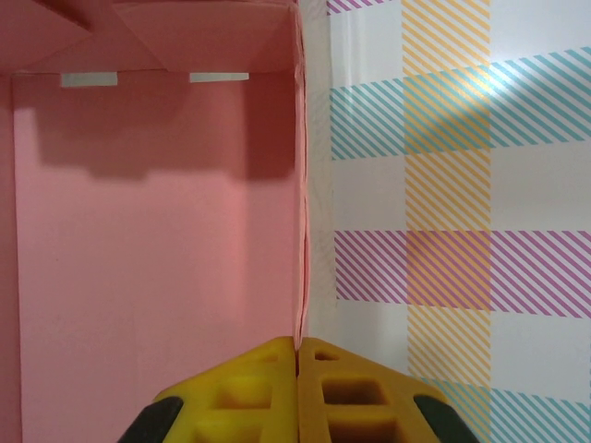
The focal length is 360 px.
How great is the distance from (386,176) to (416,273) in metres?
0.116

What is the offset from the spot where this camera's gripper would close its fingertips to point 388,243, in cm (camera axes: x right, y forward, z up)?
(11.1, 33.0, 1.1)

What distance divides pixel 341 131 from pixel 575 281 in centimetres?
28.5

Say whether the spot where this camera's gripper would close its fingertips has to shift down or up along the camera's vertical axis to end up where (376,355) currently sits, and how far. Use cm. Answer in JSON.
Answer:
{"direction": "down", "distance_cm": 12.6}

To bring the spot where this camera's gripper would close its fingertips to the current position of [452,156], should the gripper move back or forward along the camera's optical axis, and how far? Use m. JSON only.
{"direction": "forward", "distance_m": 0.293}

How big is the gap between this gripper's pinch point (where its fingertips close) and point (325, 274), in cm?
30.3

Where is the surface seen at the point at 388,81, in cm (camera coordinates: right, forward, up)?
(11.0, 40.8, 16.0)

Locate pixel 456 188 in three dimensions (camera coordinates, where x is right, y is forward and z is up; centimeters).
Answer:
(17.7, 38.7, 3.6)

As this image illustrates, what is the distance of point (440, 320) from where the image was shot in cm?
40.3

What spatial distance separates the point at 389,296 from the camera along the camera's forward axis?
42.6 centimetres

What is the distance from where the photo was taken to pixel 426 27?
0.387m

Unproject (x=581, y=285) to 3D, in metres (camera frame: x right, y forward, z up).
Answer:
(0.278, 0.344, -0.060)

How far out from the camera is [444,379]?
1.331ft

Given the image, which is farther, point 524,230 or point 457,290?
point 457,290

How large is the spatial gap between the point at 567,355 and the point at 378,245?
212 millimetres

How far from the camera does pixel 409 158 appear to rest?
1.330 feet

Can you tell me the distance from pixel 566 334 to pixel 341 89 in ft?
1.147

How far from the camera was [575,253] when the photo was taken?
1.129 ft

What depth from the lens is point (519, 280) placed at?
36.7 cm

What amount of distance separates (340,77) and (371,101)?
0.049m

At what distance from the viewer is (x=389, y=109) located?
0.410 metres

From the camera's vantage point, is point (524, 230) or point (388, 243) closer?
point (524, 230)

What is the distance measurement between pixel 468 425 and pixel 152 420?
1.470 ft

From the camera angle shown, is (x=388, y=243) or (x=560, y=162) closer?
(x=560, y=162)

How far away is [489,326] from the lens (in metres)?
0.382
